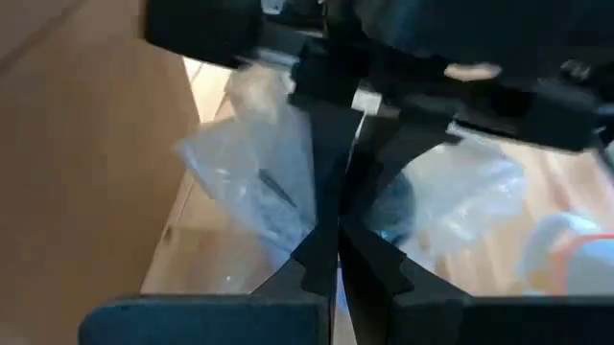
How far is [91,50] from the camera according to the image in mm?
155

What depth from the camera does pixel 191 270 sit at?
0.770 feet

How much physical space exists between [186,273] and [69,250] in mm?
88

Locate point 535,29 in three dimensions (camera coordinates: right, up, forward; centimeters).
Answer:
(5.1, 3.3, 6.9)

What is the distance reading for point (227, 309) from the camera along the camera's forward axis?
0.034 meters

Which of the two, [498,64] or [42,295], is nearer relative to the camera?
[498,64]

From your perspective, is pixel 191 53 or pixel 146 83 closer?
pixel 191 53

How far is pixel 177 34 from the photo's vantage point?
11.5 cm

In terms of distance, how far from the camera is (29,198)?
0.131 m

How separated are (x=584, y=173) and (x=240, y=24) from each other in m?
0.380

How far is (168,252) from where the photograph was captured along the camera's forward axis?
242 mm

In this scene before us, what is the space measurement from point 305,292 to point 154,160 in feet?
0.682

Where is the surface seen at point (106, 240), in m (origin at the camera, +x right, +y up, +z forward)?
(-0.122, -0.039, 0.184)

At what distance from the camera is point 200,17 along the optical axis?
0.368 ft

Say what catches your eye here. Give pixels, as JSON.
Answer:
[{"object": "bubble wrap", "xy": [288, 207]}]

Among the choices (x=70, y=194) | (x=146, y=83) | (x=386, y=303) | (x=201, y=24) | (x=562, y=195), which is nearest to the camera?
(x=386, y=303)

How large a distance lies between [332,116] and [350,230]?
0.189ft

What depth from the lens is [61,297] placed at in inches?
6.21
